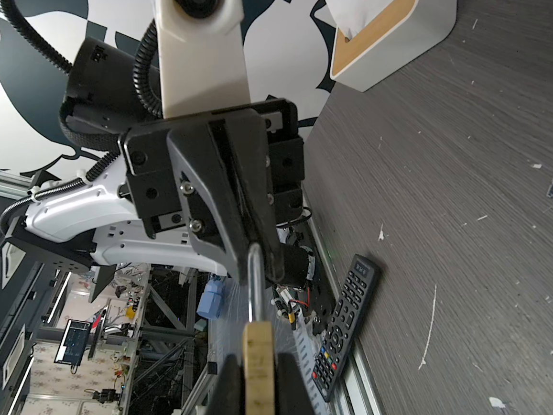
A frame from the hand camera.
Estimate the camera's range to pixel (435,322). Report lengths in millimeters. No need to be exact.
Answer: 327
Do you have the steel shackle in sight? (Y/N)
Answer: Y
